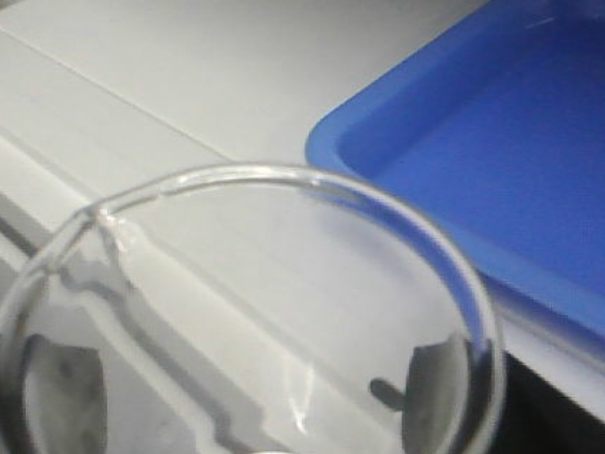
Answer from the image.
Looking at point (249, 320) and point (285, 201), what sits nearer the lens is point (285, 201).
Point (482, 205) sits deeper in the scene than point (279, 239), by 0.209 m.
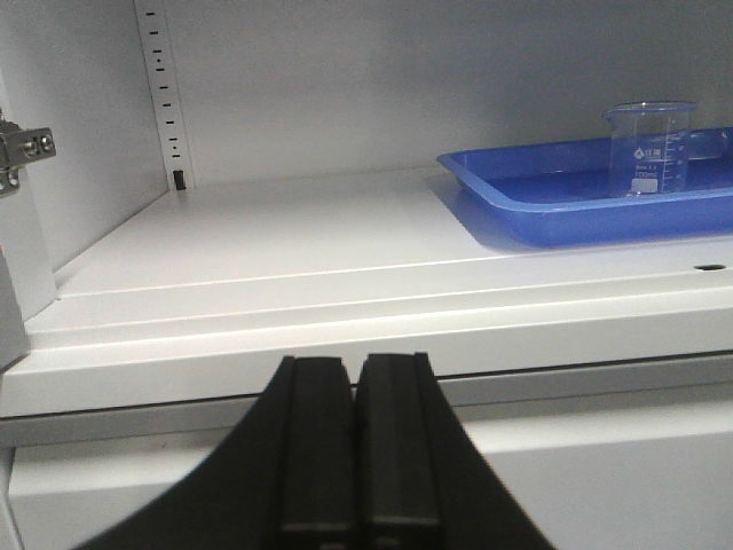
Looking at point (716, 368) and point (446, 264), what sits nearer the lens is point (716, 368).
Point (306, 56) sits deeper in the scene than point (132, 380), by 0.379 m.
